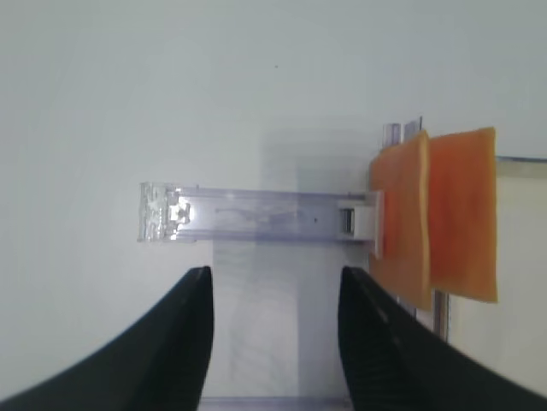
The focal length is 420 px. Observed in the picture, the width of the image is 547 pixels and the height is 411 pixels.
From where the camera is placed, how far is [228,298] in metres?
0.29

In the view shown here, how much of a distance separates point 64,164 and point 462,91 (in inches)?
11.18

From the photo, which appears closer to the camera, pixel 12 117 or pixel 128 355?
pixel 128 355

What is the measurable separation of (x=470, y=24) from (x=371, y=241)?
0.17 m

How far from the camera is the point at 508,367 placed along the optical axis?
300 mm

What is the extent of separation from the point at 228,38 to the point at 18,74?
0.15m

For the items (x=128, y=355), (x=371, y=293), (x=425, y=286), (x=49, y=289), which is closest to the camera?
(x=128, y=355)

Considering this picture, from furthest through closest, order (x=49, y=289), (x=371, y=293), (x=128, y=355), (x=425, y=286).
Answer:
(x=49, y=289) > (x=425, y=286) > (x=371, y=293) > (x=128, y=355)

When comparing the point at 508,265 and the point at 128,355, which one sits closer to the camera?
the point at 128,355

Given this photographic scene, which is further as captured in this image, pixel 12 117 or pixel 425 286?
pixel 12 117

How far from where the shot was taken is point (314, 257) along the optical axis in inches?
11.61

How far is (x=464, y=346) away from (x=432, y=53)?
20.9cm

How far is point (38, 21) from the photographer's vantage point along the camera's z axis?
29.3 centimetres

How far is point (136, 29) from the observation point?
0.29m

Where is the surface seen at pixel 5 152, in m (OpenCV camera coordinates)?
(-0.184, -0.023, 0.288)

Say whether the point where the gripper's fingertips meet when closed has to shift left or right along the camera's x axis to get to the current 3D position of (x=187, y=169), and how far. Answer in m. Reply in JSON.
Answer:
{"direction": "left", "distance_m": 0.062}

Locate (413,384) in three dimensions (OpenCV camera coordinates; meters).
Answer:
(0.021, 0.030, 0.065)

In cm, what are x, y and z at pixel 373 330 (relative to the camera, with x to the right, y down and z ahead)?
(2.1, 3.0, 8.7)

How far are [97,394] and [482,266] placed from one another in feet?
0.64

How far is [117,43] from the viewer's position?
0.966ft

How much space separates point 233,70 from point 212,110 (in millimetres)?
32

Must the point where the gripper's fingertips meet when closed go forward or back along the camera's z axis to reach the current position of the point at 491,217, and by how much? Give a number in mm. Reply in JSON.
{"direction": "forward", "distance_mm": 81}

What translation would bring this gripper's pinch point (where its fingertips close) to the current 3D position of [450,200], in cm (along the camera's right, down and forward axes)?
(9.2, -2.0, 10.1)

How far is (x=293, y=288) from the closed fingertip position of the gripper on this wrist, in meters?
0.18

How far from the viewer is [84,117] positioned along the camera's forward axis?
0.957 feet

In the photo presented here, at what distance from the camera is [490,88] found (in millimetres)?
302

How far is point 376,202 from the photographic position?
0.806 feet
